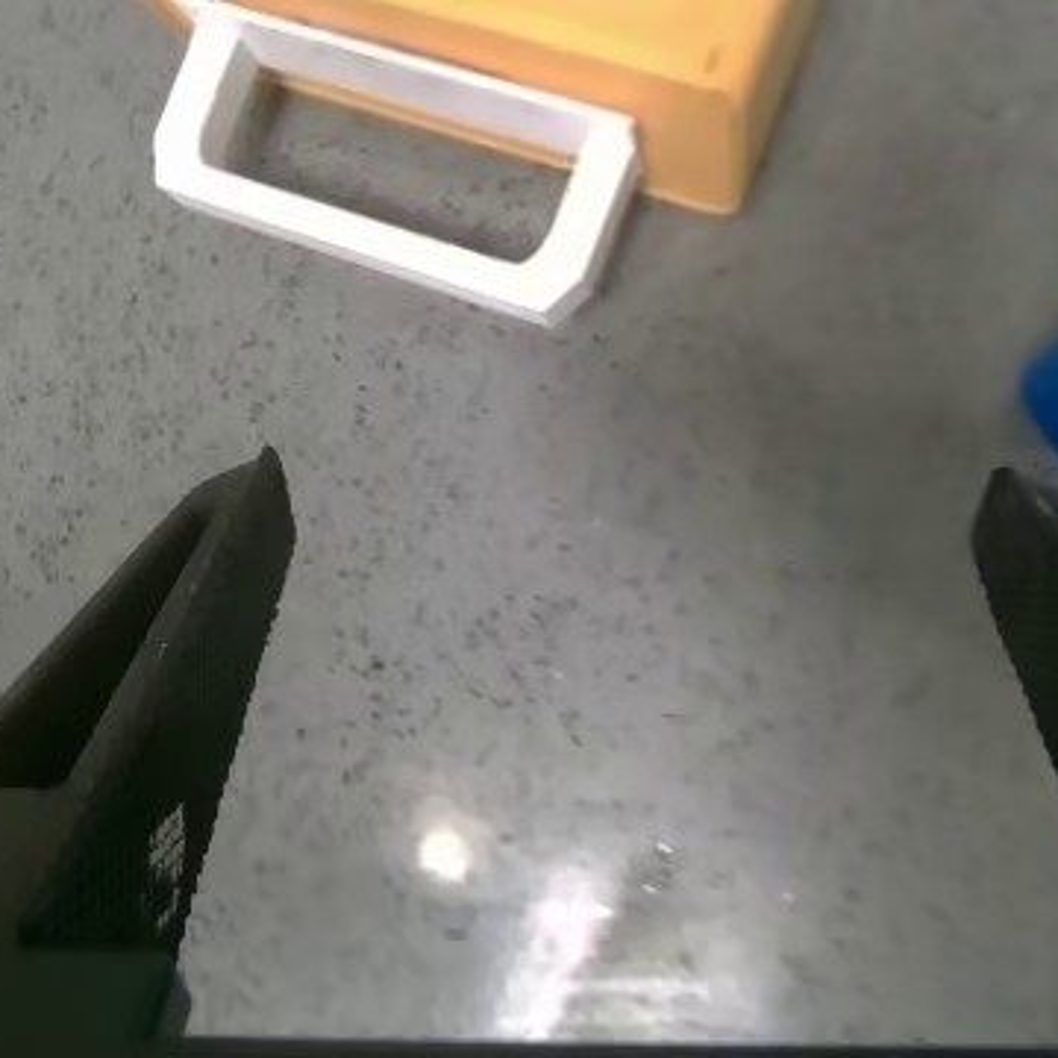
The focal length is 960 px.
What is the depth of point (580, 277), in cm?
26.8
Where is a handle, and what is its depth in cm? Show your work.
Location: (245, 42)
Edge pixels: (363, 262), (425, 60)
Size in pixels = sqrt((425 - 363)^2 + (262 - 60)^2) = 211 px
Physical size ≈ 5.9 cm
Distance = focal length * physical size / size in pixels = 960 * 5.9 / 211 = 26.8 cm
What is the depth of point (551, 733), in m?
0.301
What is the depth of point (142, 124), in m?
0.345
